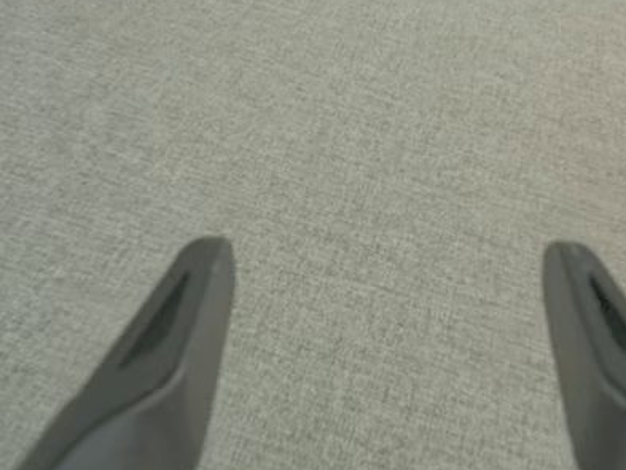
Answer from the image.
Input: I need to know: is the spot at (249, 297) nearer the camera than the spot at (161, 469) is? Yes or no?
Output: no
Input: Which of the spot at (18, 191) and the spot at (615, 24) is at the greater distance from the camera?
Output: the spot at (615, 24)
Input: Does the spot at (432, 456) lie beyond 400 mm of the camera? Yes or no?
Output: no
